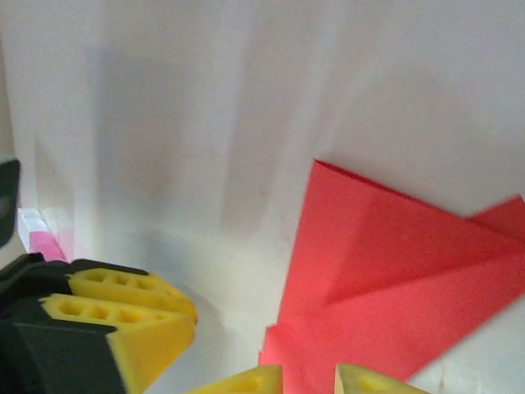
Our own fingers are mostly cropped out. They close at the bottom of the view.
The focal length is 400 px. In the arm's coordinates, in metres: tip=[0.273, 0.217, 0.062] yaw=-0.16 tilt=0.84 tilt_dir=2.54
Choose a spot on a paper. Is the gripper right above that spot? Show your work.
Paper: at (394, 276)
Spot straight below the gripper: (421, 329)
Offset right in the image ≈ -0.011 m
Offset up in the image ≈ 0.016 m
Image right, in the arm's axes = (cos(yaw), sin(yaw)) = (cos(-0.16), sin(-0.16)) = (0.987, -0.159)
Image up, in the arm's axes = (-sin(yaw), cos(yaw)) = (0.159, 0.987)
Move = offset right × image right + offset up × image up = -0.011 × (0.987, -0.159) + 0.016 × (0.159, 0.987) = (-0.008, 0.018) m
New position = tip + move = (0.273, 0.217) + (-0.008, 0.018) = (0.265, 0.235) m
Distance to move = √((-0.008)² + 0.018²) = 0.01970 m
Lined up (within 0.02 m)? 0.01970 < 0.02, so yes
